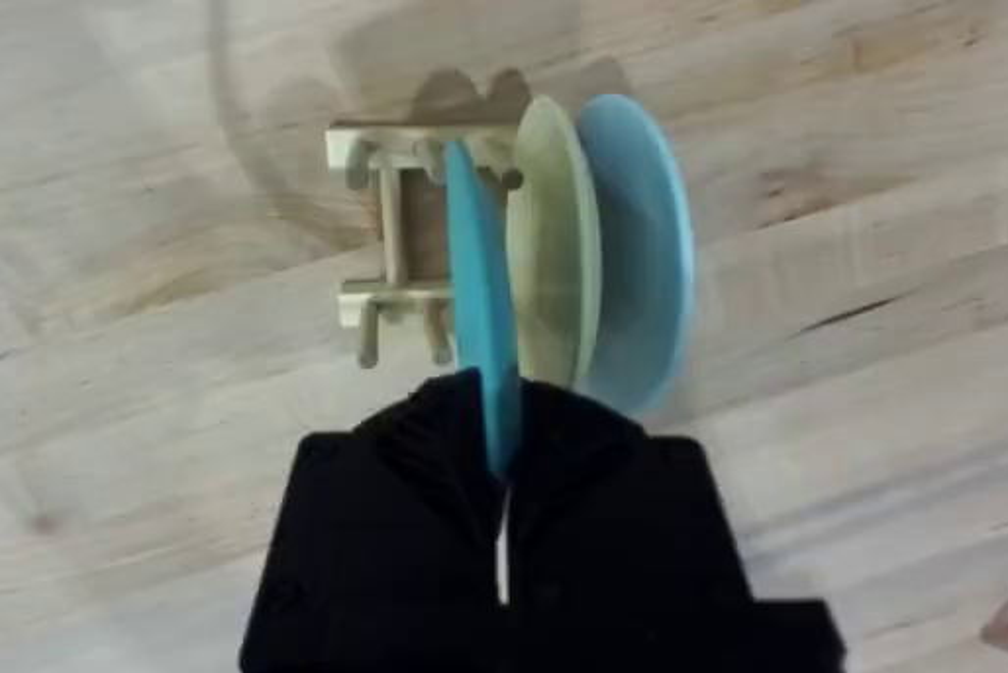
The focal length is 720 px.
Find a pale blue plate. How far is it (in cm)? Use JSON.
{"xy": [640, 189], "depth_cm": 22.7}
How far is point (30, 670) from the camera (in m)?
0.372
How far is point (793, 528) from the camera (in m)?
0.410
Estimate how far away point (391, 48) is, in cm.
28.5
